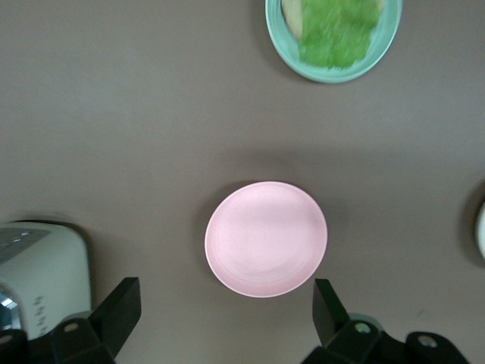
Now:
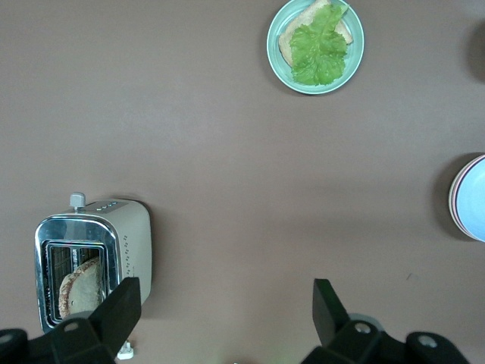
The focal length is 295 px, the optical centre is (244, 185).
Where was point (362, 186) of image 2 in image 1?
[377, 206]
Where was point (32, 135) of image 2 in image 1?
out of view
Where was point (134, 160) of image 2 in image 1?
[61, 164]
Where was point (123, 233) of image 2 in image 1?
[35, 291]
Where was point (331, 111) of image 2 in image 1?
[346, 105]
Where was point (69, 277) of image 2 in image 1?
out of view
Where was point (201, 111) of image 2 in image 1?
[164, 95]
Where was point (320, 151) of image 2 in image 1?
[329, 159]
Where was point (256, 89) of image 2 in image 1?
[245, 69]
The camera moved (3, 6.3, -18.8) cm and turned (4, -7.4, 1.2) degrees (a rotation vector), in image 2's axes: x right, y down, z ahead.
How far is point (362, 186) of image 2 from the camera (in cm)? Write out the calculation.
In image 1: (377, 206)
Lens distortion: small
With the camera's turn undone = (377, 206) rotated by (-4, 7.4, -1.2) degrees = (428, 226)
Shift in x = 428 - 362 = 66 px
Pixels from centre = 428 - 244 = 184 px
Depth = (focal length × move right - pixels from centre × move ahead) / shift = (295 × 3 - 184 × (-18.8)) / 66 = (885 - (-3459.2)) / 66 = 4344.2 / 66 = 65.8 cm
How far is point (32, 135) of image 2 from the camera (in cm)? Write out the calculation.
In image 1: out of view, so can't triangulate
Estimated depth ≈ 65.7 cm
